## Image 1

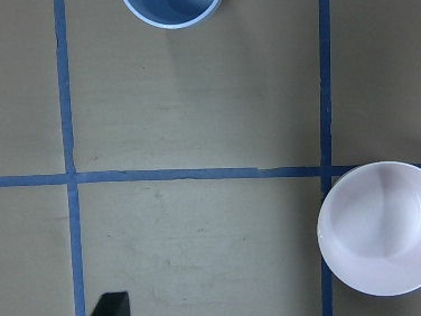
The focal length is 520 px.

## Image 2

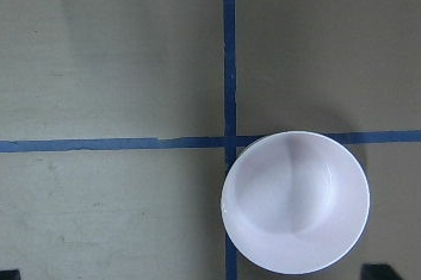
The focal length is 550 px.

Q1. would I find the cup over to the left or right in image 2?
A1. right

